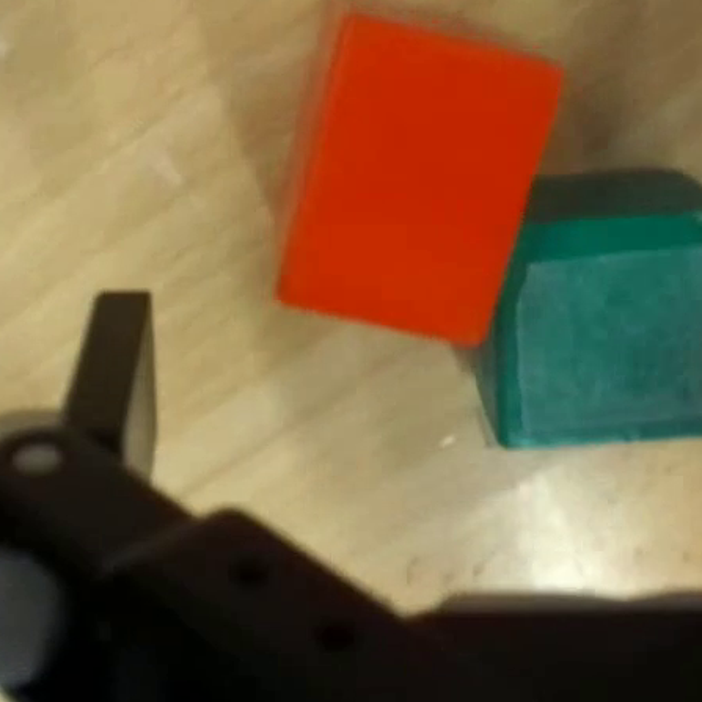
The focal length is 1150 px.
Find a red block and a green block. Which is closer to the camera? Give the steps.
Red block: pixel (431, 112), depth ≈ 13.3 cm
Green block: pixel (605, 347), depth ≈ 15.7 cm
Comparison: 13.3 < 15.7
Closer to the camera: red block
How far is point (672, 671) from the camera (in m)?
0.09
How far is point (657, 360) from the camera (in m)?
0.16
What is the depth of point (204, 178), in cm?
17.5
